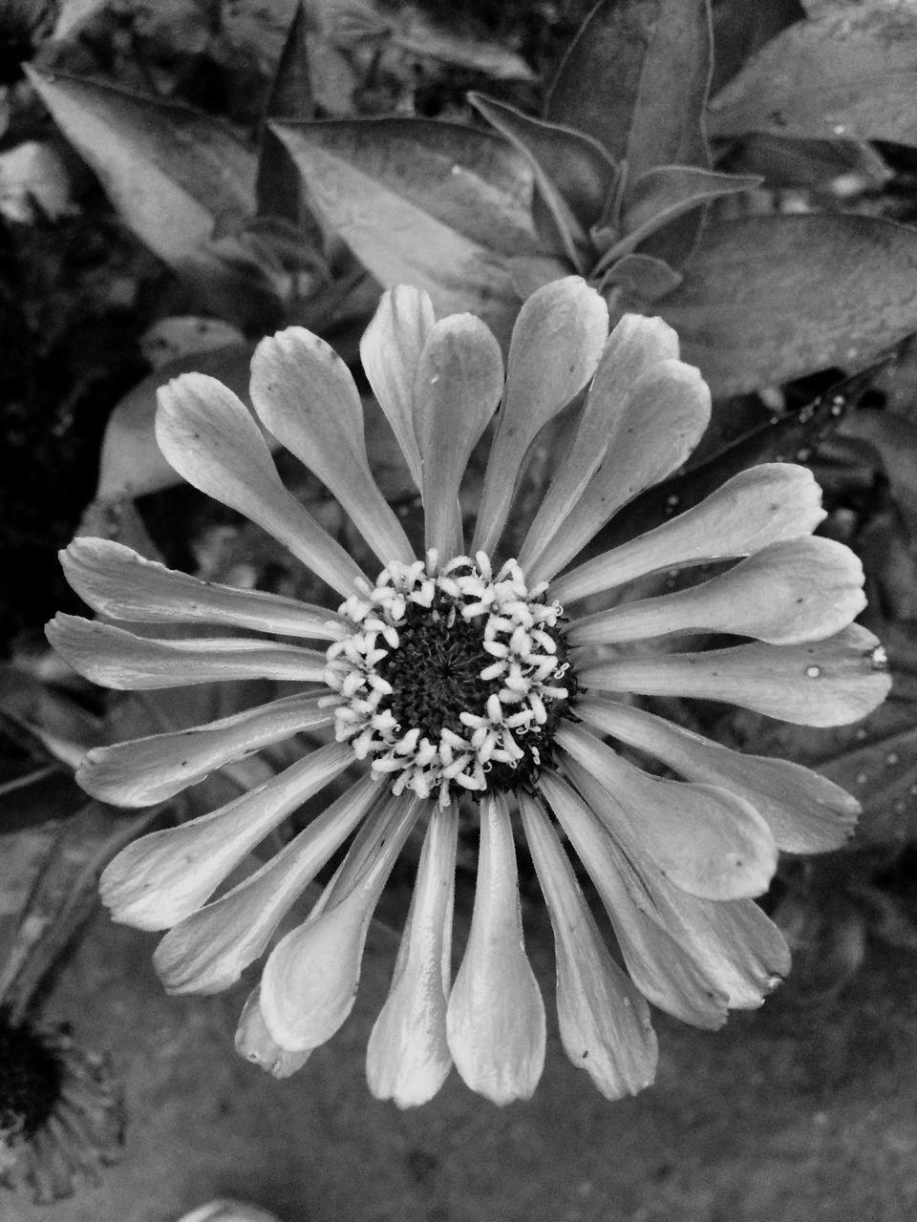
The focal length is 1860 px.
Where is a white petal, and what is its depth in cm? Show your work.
Pixel: (496, 978)
Opposite edges: (496, 797), (498, 1103)
Apparent span = sqrt((498 - 496)^2 + (1103 - 797)^2) = 306 px
Physical span: about 2.7 cm
Distance = focal length * physical span / apparent span = 1860 * 2.7 / 306 = 16.4 cm
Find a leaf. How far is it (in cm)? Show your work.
Pixel: (424, 206)
Opposite edges: (275, 123), (535, 253)
Apparent span = sqrt((535 - 275)^2 + (253 - 123)^2) = 291 px
Physical span: about 2.8 cm
Distance = focal length * physical span / apparent span = 1860 * 2.8 / 291 = 17.9 cm
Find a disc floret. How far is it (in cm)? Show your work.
Pixel: (449, 676)
Opposite edges: (444, 803), (454, 558)
Apparent span = sqrt((454 - 444)^2 + (803 - 558)^2) = 245 px
Physical span: about 2.3 cm
Distance = focal length * physical span / apparent span = 1860 * 2.3 / 245 = 17.5 cm
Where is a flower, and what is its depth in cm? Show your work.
Pixel: (477, 698)
Opposite edges: (422, 1101), (544, 288)
Apparent span = sqrt((544 - 422)^2 + (1101 - 288)^2) = 822 px
Physical span: about 7.3 cm
Distance = focal length * physical span / apparent span = 1860 * 7.3 / 822 = 16.5 cm
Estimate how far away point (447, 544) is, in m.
0.176
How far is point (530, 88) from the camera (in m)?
0.225
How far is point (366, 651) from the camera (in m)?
0.174
